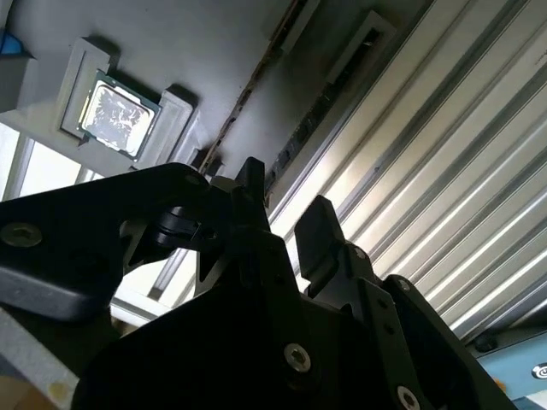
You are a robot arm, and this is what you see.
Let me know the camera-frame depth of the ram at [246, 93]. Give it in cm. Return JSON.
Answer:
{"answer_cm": 18.8}
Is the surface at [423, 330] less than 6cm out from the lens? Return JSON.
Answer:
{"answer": false}
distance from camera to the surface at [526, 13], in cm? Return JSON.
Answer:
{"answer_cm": 17.3}
